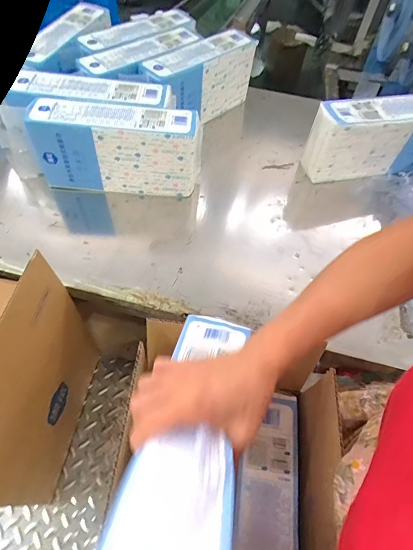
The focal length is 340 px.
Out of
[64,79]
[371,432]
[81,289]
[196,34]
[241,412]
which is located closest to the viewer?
[241,412]

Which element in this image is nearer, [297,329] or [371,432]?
[297,329]

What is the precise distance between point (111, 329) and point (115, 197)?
0.627 m

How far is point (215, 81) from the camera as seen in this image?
31.81 inches

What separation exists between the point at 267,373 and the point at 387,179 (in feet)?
2.295

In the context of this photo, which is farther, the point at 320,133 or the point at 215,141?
the point at 215,141

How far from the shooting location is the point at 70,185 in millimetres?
728

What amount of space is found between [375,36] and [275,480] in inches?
88.47

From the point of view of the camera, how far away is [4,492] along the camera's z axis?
1.673ft

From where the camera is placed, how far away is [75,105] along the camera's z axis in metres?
0.654

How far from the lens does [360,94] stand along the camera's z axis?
2344 mm

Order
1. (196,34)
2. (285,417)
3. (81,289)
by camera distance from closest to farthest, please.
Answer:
(285,417)
(81,289)
(196,34)

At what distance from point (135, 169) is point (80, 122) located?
0.420ft

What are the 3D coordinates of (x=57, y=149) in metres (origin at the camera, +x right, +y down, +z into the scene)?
(-0.286, -0.241, 0.659)

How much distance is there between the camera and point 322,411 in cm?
56.5

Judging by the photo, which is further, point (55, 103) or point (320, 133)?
point (320, 133)

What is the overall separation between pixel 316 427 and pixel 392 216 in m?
0.487

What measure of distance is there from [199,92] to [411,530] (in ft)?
2.760

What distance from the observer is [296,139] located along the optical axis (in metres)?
0.894

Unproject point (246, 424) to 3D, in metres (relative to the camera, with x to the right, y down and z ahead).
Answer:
(0.036, 0.133, 0.305)

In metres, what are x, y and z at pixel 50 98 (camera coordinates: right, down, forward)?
(-0.300, -0.340, 0.662)

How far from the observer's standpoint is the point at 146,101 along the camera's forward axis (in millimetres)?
677

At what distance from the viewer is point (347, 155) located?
2.490 feet
